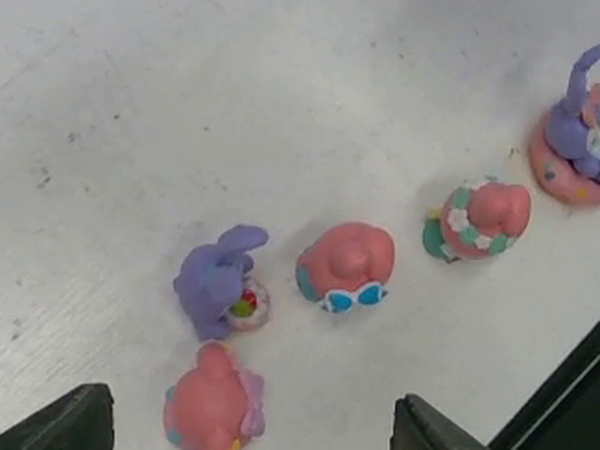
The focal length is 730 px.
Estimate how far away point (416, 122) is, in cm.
41.4
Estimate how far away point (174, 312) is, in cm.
37.5
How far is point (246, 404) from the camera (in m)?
0.324
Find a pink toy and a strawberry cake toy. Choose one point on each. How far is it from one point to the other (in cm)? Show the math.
Pink toy: at (213, 415), depth ≈ 31.7 cm
Strawberry cake toy: at (484, 218), depth ≈ 34.6 cm
Gap across the image ≈ 15.6 cm
Depth gap = 34.6 - 31.7 = 2.9 cm
Total distance = √(gap across the image² + depth gap²) = √(15.6² + 2.9²) = 15.9 cm
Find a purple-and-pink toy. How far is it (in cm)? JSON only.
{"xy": [222, 297], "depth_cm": 30.1}
